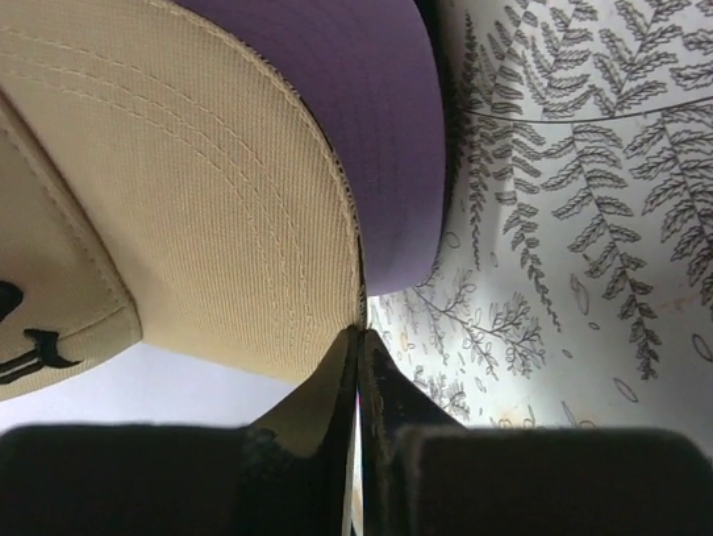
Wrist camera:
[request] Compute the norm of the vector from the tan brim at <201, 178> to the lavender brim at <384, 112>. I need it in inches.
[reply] I get 2.5 in.
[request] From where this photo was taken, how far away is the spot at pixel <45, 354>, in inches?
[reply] It's roughly 8.6 in from the lens.
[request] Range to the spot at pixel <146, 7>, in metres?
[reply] The depth is 0.141 m.
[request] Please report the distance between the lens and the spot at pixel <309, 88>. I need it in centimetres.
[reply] Its depth is about 14.3 cm.
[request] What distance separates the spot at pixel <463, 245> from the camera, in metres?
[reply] Approximately 0.174 m.
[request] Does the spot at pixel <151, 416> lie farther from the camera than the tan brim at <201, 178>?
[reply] Yes.
